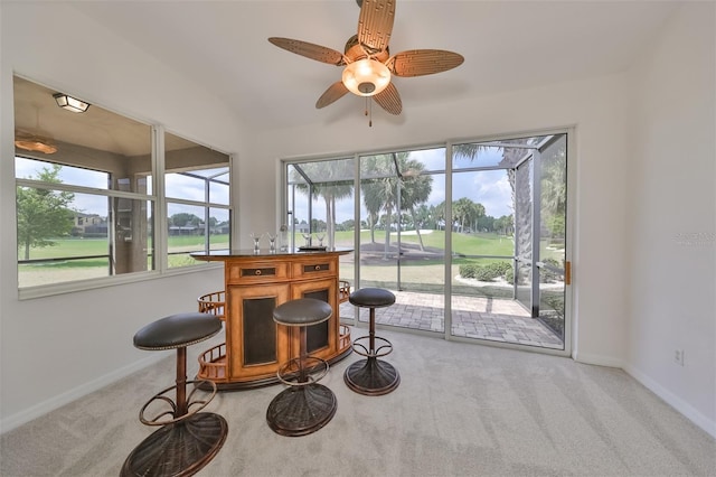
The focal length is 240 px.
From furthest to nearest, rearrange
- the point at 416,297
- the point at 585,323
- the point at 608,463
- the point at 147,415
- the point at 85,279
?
the point at 416,297
the point at 585,323
the point at 85,279
the point at 147,415
the point at 608,463

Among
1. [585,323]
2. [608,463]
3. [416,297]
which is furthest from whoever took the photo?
[416,297]

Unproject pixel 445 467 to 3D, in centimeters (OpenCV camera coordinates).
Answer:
(49, 129, 136)

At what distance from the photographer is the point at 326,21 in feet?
6.61

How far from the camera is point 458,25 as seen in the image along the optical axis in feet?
6.63

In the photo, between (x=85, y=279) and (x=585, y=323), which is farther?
(x=585, y=323)

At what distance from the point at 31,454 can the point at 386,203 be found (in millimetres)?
3621

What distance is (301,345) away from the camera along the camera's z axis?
181 centimetres

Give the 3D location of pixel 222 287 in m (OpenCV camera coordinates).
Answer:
(-1.93, 0.69, 3.45)

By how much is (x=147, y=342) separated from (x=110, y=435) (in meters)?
0.92

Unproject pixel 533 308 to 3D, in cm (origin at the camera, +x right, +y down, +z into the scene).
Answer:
(237, 95, 329)

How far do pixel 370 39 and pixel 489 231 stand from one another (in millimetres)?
2604

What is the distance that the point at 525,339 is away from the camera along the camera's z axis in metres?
2.89

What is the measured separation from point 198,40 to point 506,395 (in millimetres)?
4156

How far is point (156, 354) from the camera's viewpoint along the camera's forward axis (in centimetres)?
253

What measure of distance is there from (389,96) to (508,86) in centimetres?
142

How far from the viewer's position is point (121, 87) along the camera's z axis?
2.27 m

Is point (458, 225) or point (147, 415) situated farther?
point (458, 225)

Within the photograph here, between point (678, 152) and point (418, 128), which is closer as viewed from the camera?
point (678, 152)

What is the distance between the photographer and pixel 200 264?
123 inches

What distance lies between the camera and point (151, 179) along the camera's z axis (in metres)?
2.61

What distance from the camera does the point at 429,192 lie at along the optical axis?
10.8 feet

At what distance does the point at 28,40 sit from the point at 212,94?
1.53 meters
